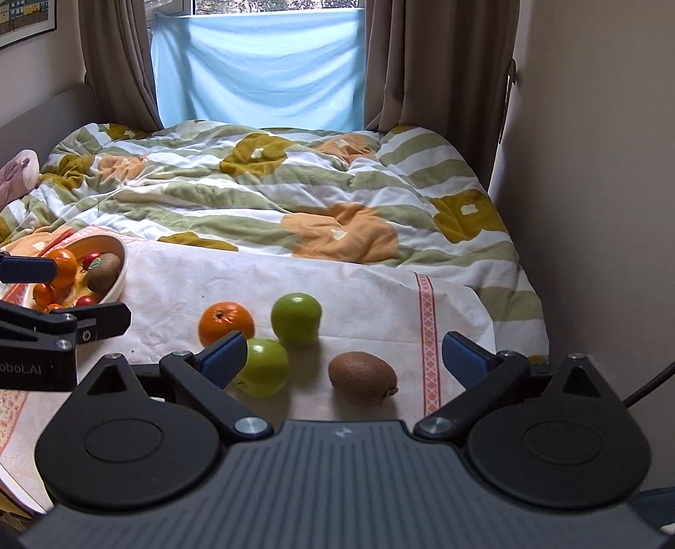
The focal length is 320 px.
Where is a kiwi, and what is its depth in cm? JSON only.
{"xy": [362, 378], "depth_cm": 25.2}
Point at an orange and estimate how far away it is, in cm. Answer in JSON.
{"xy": [226, 322], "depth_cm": 28.3}
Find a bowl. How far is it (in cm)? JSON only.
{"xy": [120, 270], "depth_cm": 34.8}
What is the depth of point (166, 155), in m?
1.02
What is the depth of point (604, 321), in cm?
53.7
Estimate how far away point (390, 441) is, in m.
0.05
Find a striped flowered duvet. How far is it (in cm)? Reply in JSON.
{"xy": [269, 190], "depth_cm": 87.5}
